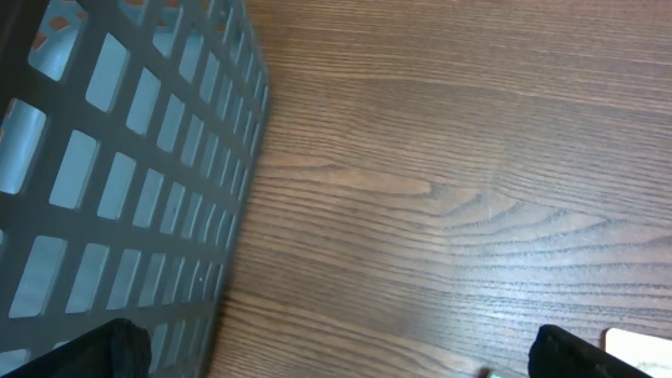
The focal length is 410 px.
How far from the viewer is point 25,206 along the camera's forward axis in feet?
0.411

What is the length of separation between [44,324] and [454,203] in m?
0.269

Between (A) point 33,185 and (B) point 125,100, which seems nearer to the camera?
(A) point 33,185

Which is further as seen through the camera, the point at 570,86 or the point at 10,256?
the point at 570,86

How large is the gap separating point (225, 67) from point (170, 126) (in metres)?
0.070

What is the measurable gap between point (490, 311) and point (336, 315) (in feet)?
0.380

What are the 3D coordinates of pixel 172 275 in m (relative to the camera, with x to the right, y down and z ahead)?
(-0.093, 0.049, 0.228)

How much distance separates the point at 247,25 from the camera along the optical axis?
28.3 centimetres

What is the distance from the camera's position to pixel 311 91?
366 mm

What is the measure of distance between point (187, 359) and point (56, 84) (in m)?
0.201

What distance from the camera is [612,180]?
0.306 m

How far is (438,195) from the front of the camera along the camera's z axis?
32.4 cm

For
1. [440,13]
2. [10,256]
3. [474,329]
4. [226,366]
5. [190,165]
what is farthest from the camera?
[440,13]

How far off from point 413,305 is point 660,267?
17.7cm

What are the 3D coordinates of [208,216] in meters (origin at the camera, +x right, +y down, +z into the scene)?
(-0.084, 0.018, 0.268)

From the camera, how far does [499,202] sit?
1.034 feet

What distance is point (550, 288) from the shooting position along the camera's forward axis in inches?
11.58

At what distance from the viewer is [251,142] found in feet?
1.072

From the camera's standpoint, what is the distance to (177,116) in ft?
0.683

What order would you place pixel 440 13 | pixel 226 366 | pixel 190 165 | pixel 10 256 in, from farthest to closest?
pixel 440 13, pixel 226 366, pixel 190 165, pixel 10 256

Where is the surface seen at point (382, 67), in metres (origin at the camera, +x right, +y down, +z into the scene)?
(0.041, -0.106, 0.360)

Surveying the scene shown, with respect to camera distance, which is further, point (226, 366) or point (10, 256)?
point (226, 366)

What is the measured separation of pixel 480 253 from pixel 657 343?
12.6 cm
